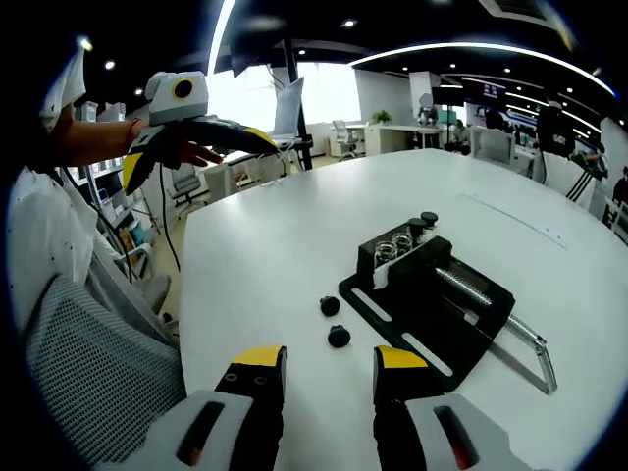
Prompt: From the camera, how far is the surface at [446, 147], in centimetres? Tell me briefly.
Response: Seen from the camera, the surface at [446, 147] lies at a depth of 325.2 centimetres.

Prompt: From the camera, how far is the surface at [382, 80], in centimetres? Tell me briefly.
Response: Seen from the camera, the surface at [382, 80] lies at a depth of 420.8 centimetres.

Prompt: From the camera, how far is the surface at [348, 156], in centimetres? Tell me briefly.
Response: Seen from the camera, the surface at [348, 156] lies at a depth of 416.6 centimetres.

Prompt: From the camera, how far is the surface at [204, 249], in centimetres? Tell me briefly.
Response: Seen from the camera, the surface at [204, 249] lies at a depth of 32.5 centimetres.

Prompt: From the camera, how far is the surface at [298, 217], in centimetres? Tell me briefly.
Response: Seen from the camera, the surface at [298, 217] lies at a depth of 37.5 centimetres.

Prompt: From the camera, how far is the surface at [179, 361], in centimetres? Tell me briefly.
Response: Seen from the camera, the surface at [179, 361] lies at a depth of 16.0 centimetres.

